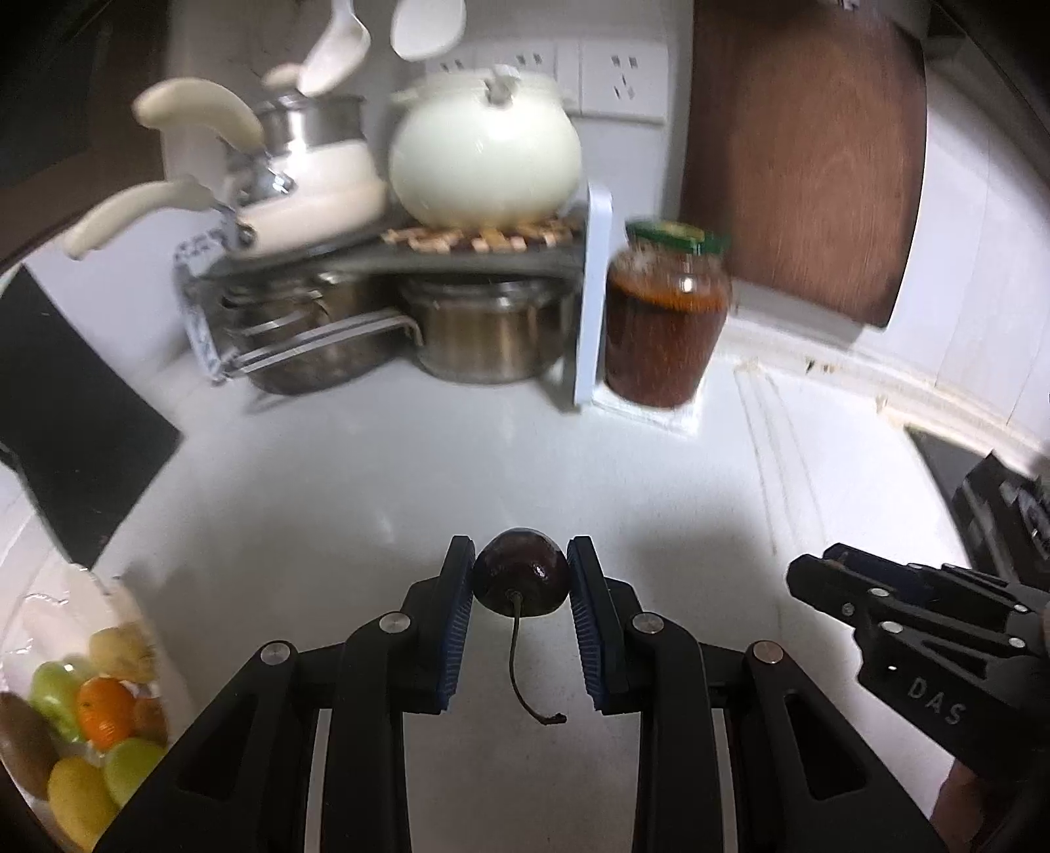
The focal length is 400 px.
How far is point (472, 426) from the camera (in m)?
0.309
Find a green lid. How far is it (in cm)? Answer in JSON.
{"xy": [676, 236], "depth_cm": 23.7}
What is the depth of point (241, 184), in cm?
22.0
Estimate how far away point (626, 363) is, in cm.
30.9
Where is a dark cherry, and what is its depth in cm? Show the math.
Pixel: (522, 581)
Endpoints: (521, 527), (521, 617)
Span in the image = 617 − 527 = 90 px
Real span ≈ 2.6 cm
Depth = focal length × real span ÷ span in the image = 400 × 2.6 ÷ 90 = 11.6 cm
